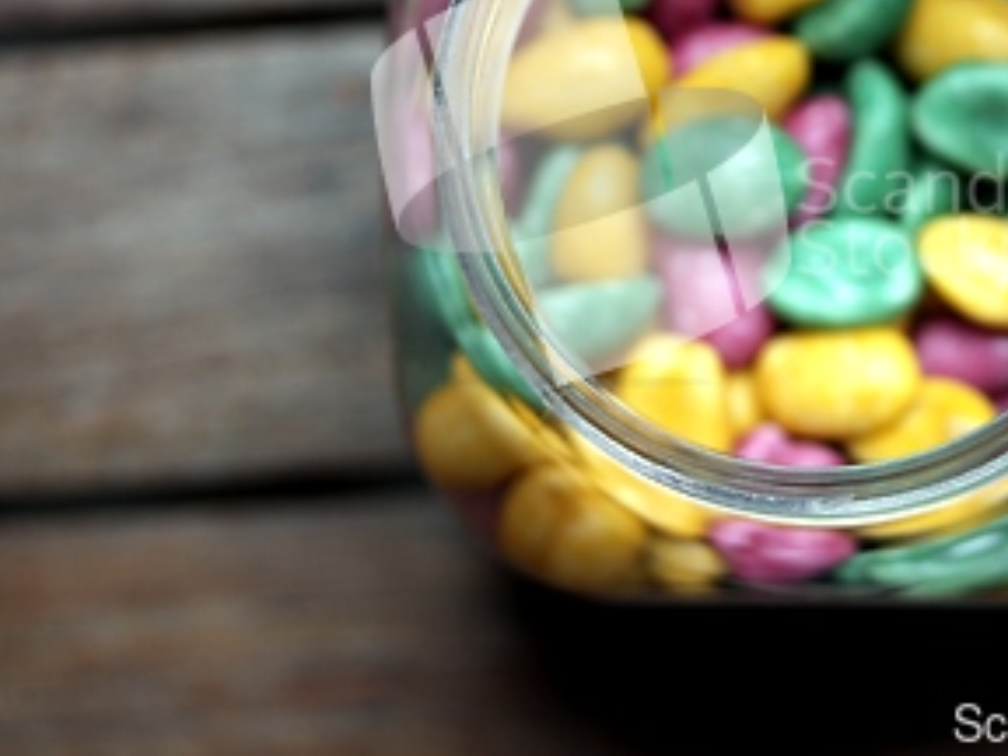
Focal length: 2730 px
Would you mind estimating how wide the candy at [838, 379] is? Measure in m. About 0.013 m.
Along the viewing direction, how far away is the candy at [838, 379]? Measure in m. About 0.334 m.
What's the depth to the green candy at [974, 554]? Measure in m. About 0.337 m.
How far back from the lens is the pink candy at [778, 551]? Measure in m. About 0.330 m.
